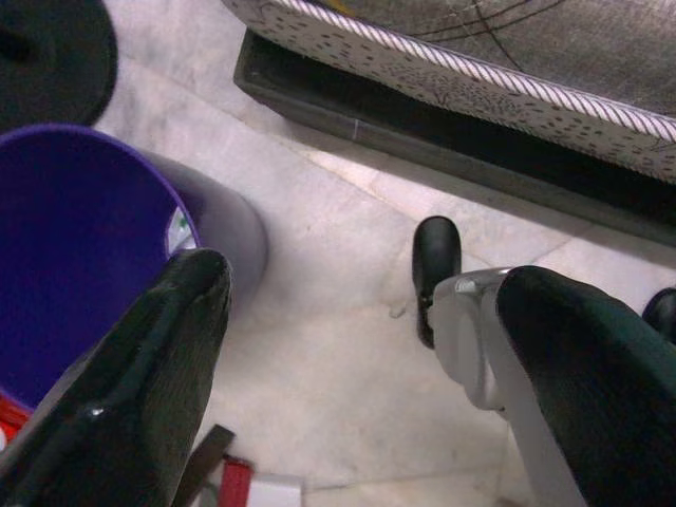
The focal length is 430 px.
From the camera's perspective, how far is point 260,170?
25.30 inches

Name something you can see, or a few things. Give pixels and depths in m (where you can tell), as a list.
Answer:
- floor [339, 255]: 0.645 m
- purple bin [74, 243]

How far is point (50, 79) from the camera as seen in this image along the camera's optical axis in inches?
25.50

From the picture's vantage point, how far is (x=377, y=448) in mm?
674

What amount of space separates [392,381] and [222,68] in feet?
1.776

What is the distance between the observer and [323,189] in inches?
24.95

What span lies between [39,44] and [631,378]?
33.00 inches

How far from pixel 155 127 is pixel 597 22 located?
62.1 centimetres

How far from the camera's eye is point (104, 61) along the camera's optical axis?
0.637m

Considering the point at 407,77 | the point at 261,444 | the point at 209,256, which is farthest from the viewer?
the point at 261,444

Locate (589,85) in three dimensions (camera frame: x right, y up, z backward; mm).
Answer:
(139, 95, -235)

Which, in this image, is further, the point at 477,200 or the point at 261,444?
the point at 261,444

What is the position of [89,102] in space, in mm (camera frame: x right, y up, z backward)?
(-390, 234, -648)

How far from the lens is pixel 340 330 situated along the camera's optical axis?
65.9 centimetres

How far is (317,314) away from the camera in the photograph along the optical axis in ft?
2.170

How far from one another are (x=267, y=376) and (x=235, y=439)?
0.427 feet

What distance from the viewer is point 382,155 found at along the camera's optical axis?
2.016ft

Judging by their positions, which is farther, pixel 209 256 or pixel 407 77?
pixel 407 77
